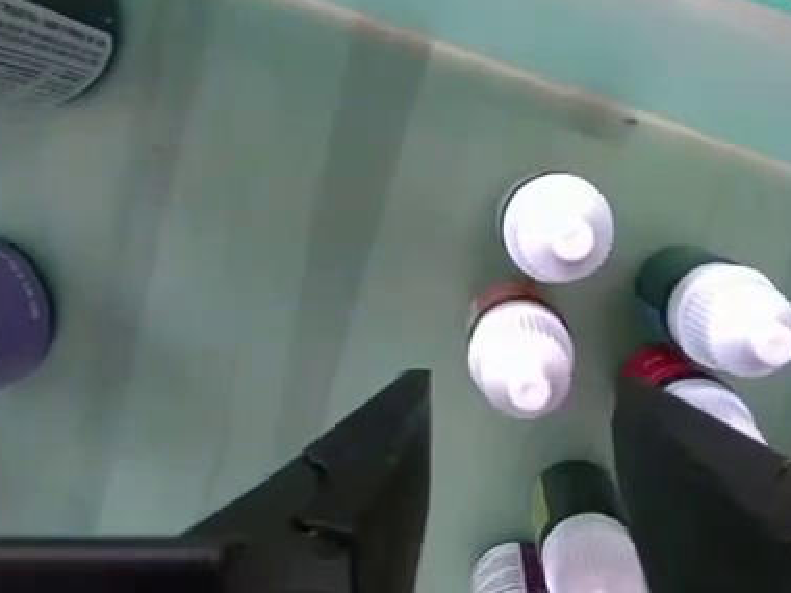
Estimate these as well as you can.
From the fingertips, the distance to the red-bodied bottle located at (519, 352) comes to 1.3 cm.
